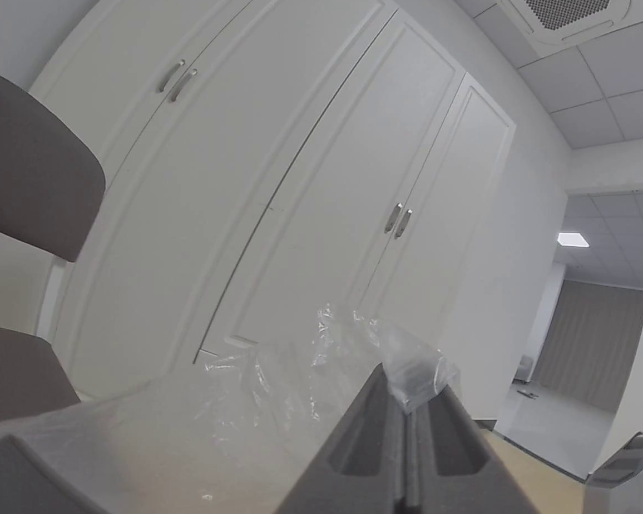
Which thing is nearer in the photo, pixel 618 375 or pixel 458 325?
pixel 458 325

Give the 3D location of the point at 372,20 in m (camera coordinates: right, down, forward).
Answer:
(0.135, -0.836, 0.811)

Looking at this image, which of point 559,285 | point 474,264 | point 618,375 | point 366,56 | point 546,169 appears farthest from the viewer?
point 559,285

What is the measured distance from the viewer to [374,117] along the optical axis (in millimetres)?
872

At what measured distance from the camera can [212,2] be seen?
66.9cm

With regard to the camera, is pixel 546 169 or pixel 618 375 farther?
pixel 618 375

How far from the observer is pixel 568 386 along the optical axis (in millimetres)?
4407

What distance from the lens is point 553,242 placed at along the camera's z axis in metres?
2.074

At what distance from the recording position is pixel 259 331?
0.860m

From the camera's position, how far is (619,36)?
0.851 m

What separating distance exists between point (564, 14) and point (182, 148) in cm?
228.1

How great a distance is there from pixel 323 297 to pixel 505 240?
5.502 ft

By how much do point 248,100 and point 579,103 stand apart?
2.674m

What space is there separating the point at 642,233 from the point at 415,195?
14.242 ft

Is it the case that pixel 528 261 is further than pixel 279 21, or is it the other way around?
pixel 528 261

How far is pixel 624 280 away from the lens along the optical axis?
3930 mm

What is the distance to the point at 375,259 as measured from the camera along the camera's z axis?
0.942m

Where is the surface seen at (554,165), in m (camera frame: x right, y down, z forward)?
(2.149, -0.831, 2.014)

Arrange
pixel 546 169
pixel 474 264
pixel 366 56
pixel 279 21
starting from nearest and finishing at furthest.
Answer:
pixel 279 21 < pixel 366 56 < pixel 474 264 < pixel 546 169

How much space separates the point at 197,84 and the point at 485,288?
2021mm

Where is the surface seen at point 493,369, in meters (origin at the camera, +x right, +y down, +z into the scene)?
(1.321, 0.965, 1.994)

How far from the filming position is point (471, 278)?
176.2 cm

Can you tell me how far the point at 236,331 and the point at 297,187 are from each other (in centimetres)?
44.6
